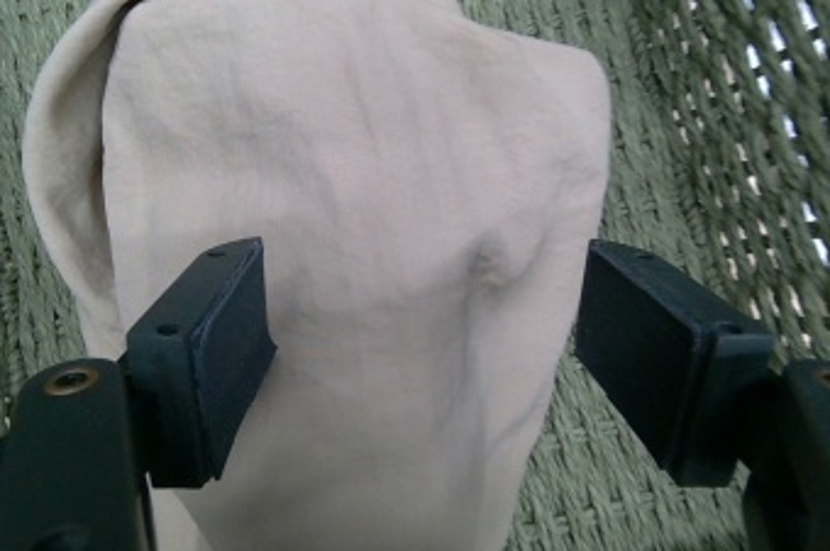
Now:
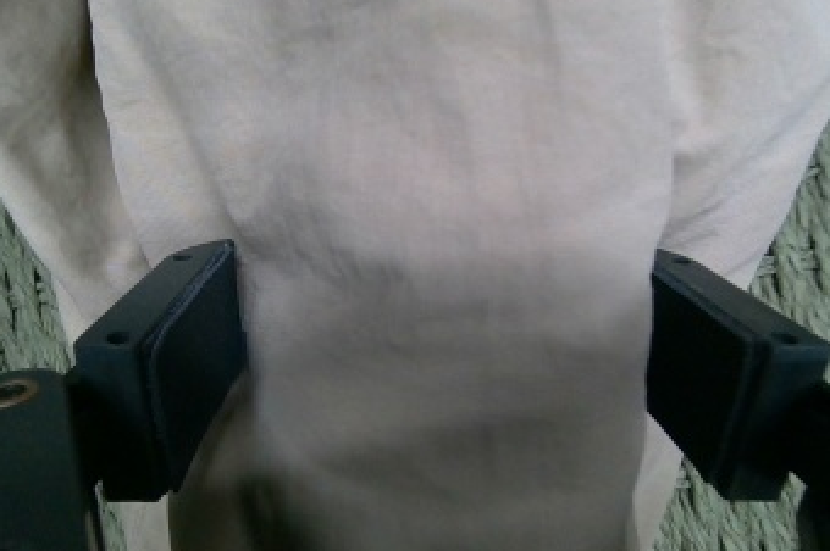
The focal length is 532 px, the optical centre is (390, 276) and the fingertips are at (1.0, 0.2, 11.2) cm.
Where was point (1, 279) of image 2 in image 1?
[27, 318]
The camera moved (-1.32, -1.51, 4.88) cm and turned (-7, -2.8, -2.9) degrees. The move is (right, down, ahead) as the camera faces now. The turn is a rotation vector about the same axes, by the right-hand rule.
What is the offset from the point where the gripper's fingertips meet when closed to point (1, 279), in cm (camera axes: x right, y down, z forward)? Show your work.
Same point in image 1: (27, 318)
Lens distortion: small
Corrected for the turn = (27, 318) rotated by (7, 2.8, 2.9) degrees = (64, 235)
Disparity in x = 64 - 1 = 63 px
Pixels from centre = 64 - 390 = -326 px
Depth = (focal length * move right - pixels from centre * move ahead) / disparity = (532 * (-1.32) - (-326) * 4.88) / 63 = (-702.24 - (-1590.88)) / 63 = 888.64 / 63 = 14.1 cm
Right of the camera = (x - centre x) * depth / focal length = (1 - 390) * 14.1 / 532 = -10.3 cm
Down from the camera = (y - centre y) * depth / focal length = (279 - 276) * 14.1 / 532 = 0.1 cm
Offset = (right, down, depth) - fingertips = (-10.3, 0.1, 14.1) - (1.0, 0.2, 11.2) = (-11.3, -0.1, 2.9) cm
Would closing now pinch that exact spot? no
